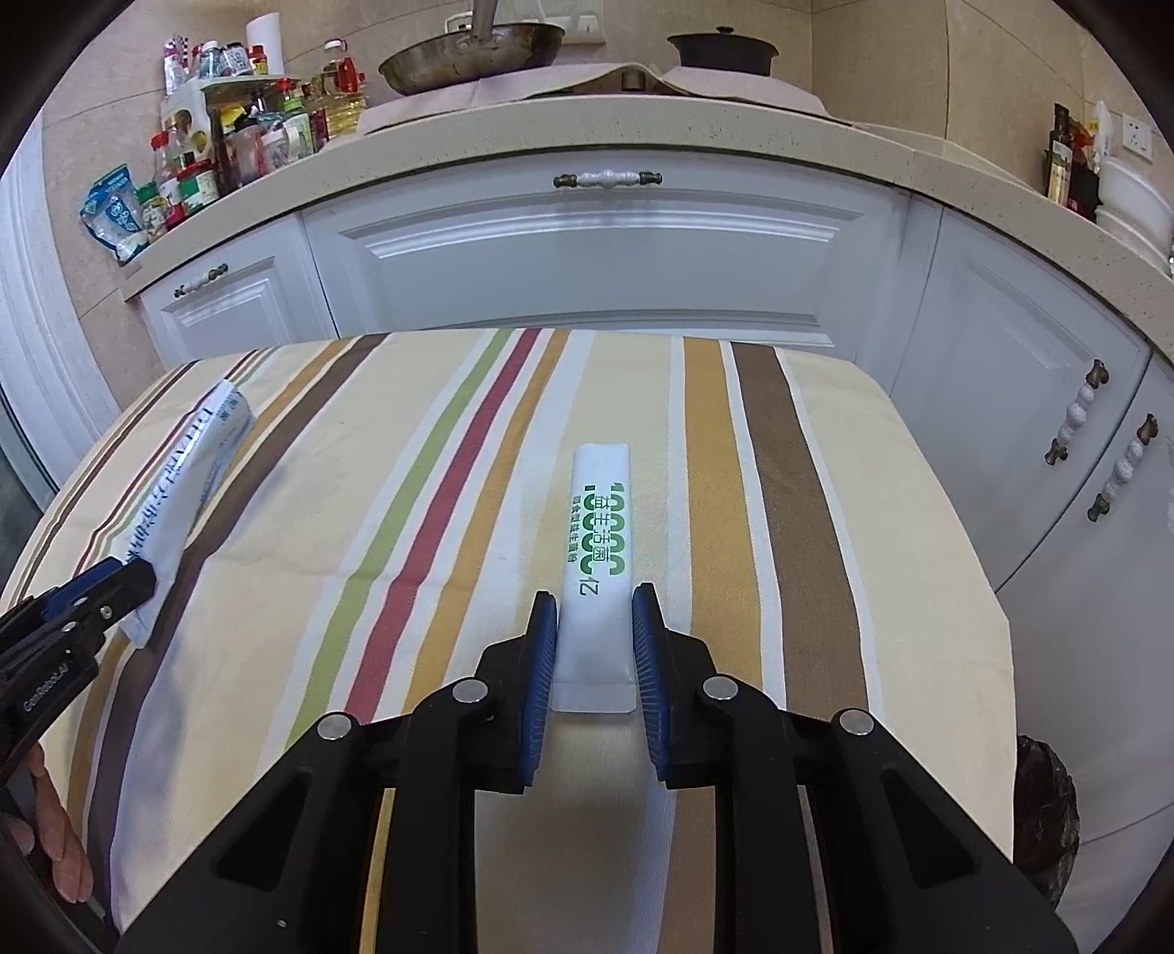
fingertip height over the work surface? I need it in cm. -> about 1.5 cm
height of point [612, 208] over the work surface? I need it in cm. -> about 4.0 cm
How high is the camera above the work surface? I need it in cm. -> about 13.3 cm
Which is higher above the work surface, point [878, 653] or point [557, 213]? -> point [557, 213]
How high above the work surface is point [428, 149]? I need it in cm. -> about 14.2 cm
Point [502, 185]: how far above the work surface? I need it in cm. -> about 8.0 cm
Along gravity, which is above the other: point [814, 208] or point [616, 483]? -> point [814, 208]
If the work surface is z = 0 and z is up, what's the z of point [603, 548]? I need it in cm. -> about 2.8 cm
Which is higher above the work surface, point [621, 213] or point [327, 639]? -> point [621, 213]
